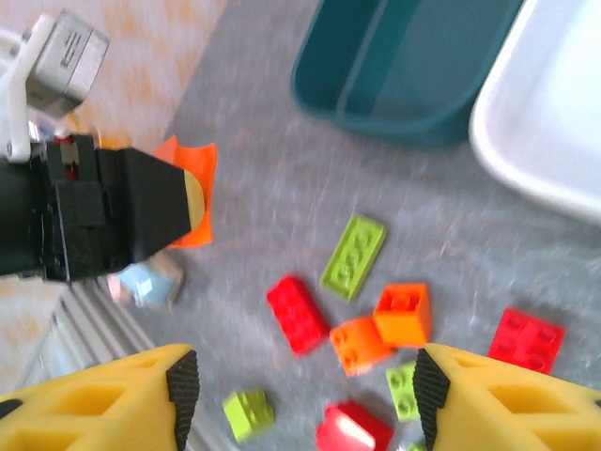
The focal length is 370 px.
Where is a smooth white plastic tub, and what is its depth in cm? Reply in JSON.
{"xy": [535, 127], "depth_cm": 25.2}
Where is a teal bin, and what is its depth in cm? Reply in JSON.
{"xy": [389, 69], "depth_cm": 33.8}
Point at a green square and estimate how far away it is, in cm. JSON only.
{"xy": [399, 376], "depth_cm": 24.4}
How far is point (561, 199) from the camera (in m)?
0.18
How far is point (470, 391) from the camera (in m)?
0.07
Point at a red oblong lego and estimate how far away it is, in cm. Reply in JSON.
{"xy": [301, 321], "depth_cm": 30.3}
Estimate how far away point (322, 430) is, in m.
0.26
